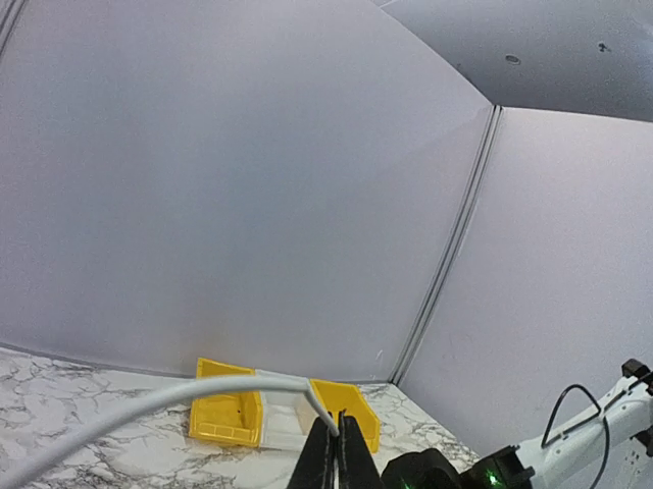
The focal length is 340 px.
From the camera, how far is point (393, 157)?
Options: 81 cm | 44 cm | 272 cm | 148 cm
81 cm
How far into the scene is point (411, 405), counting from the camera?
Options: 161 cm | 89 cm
89 cm
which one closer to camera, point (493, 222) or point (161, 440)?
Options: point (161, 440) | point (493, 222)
point (161, 440)
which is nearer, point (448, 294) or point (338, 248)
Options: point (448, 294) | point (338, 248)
point (338, 248)
